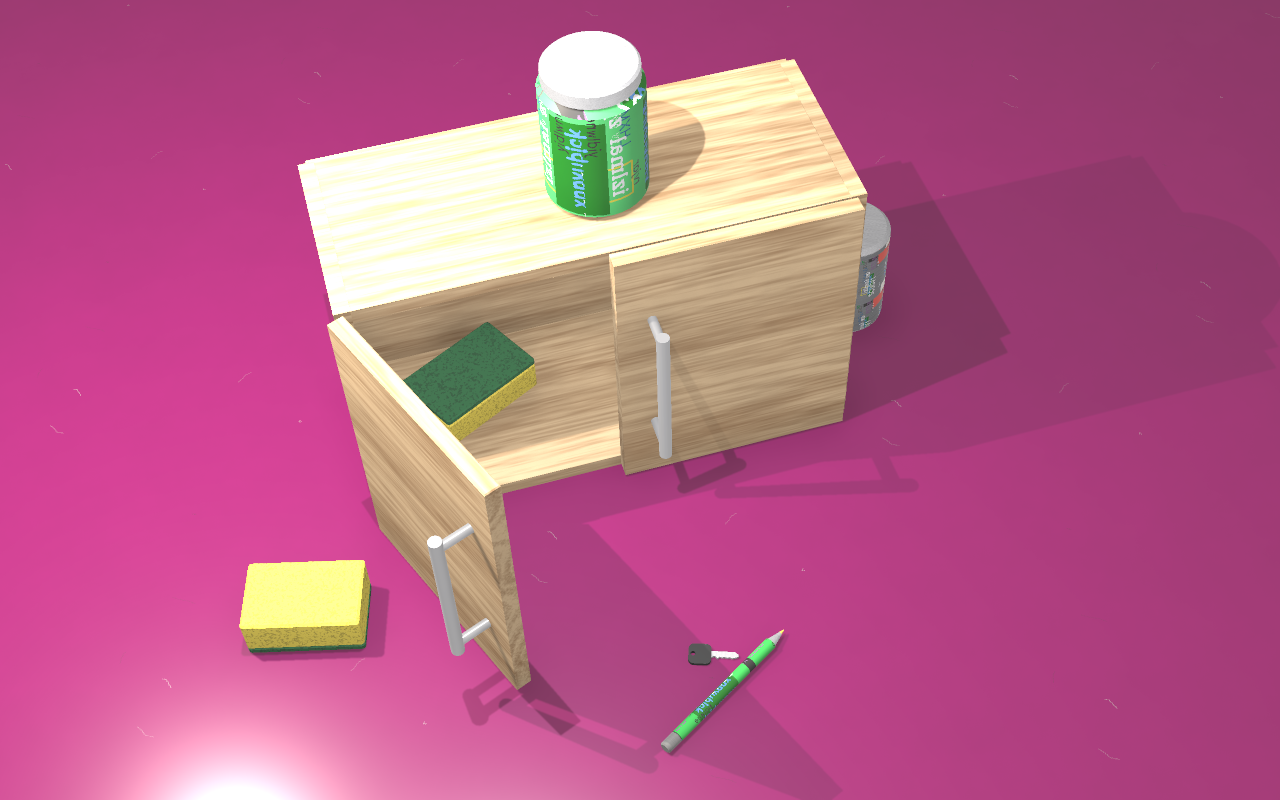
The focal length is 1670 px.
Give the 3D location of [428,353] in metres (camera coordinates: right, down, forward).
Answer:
(-0.198, -0.043, 1.557)

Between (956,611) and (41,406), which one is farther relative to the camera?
(41,406)

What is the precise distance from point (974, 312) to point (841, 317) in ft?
0.809

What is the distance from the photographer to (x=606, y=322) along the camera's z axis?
1575 millimetres

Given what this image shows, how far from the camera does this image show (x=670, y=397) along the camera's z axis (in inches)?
53.29

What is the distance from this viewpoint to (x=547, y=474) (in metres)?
1.466

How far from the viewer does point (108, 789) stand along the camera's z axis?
1.299 metres

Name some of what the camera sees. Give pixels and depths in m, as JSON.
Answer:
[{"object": "key", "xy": [706, 654], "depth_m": 1.357}, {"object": "jar", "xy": [593, 123], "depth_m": 1.218}]

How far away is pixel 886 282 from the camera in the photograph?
5.300ft

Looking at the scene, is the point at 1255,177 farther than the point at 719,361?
Yes

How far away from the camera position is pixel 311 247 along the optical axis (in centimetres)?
166.7

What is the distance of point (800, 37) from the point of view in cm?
185.3

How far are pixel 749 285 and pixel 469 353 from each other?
0.304 metres

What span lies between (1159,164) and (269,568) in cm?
97.9

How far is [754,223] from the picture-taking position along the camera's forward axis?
129.2cm

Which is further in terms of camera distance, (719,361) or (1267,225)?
(1267,225)

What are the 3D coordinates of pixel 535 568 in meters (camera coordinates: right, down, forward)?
(-0.089, 0.143, 1.418)

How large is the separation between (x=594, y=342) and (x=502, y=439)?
139 mm
